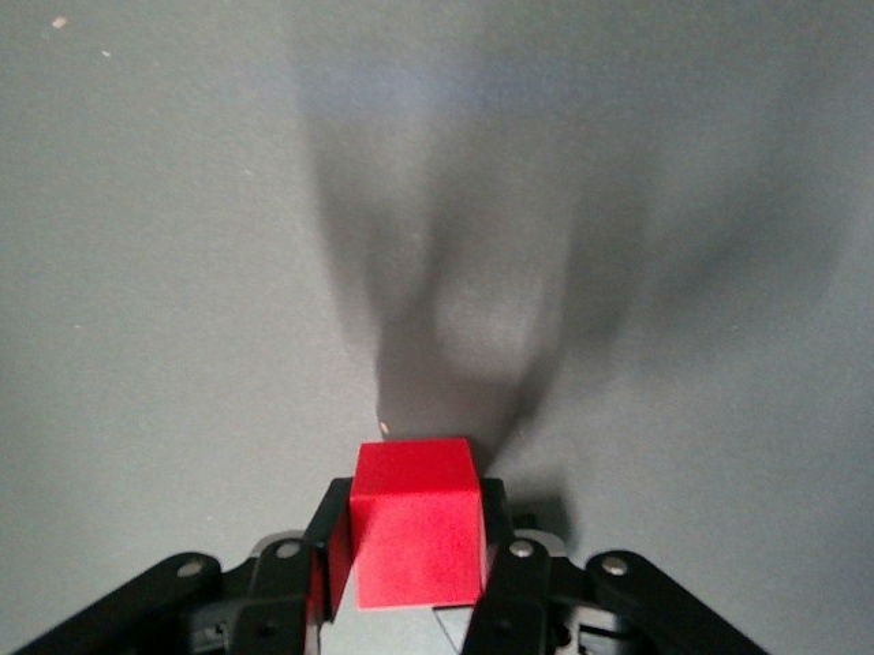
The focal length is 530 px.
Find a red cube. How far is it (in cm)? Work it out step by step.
Pixel: (417, 498)
Edges: (412, 440), (422, 605)
Apparent span = sqrt((422 - 412)^2 + (605 - 440)^2) = 165 px
True span: about 4.6 cm
Depth = focal length * true span / apparent span = 530 * 4.6 / 165 = 14.8 cm
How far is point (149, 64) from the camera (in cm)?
13.0
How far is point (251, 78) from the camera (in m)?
0.129
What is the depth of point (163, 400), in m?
0.181
